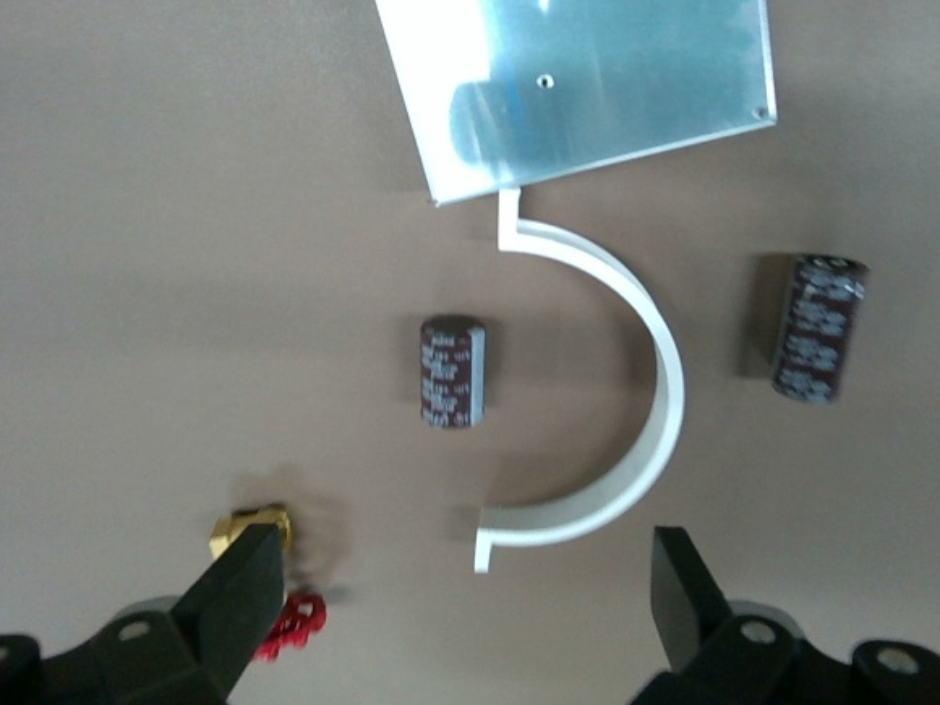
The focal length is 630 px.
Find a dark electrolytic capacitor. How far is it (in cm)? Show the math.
Pixel: (827, 287)
Edge pixels: (802, 401), (834, 257)
Size in pixels = √((834 − 802)² + (401 − 257)²) = 148 px
Actual size ≈ 6.5 cm
Distance from the camera = focal length × actual size ÷ size in pixels = 630 × 6.5 ÷ 148 = 27.7 cm
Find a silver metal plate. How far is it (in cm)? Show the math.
Pixel: (556, 49)
Edge pixels: (396, 65), (767, 29)
Size in pixels = √((767 − 396)² + (65 − 29)²) = 373 px
Actual size ≈ 13.0 cm
Distance from the camera = focal length × actual size ÷ size in pixels = 630 × 13.0 ÷ 373 = 22.0 cm
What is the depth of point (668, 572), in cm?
13.3
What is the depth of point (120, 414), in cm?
32.5
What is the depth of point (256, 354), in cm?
31.0
